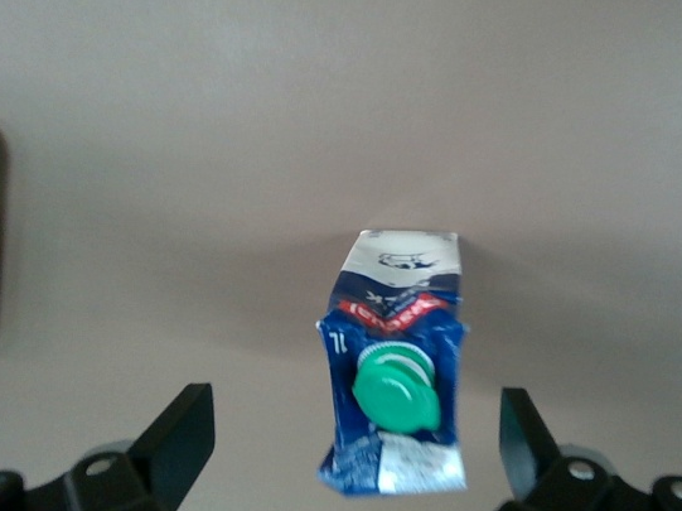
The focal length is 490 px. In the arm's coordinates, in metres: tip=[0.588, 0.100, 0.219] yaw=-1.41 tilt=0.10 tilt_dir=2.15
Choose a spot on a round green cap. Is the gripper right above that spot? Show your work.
Round green cap: pixel (395, 393)
Where the gripper would land: (370, 368)
Error right in the image ~ 0.010 m
Error up in the image ~ -0.009 m
Image right, in the arm's axes = (cos(yaw), sin(yaw)) = (cos(-1.41), sin(-1.41)) = (0.160, -0.987)
Image up, in the arm's axes = (-sin(yaw), cos(yaw)) = (0.987, 0.160)
Move = error right * image right + error up * image up = 0.010 * (0.160, -0.987) + (-0.009) * (0.987, 0.160) = (-0.007, -0.011) m
Target = tip + move = (0.588, 0.100) + (-0.007, -0.011) = (0.581, 0.089) m
Length of the move = sqrt((-0.007)**2 + (-0.011)**2) = 0.013 m
Lined up (within 0.02 m)? 0.013 < 0.02, so yes
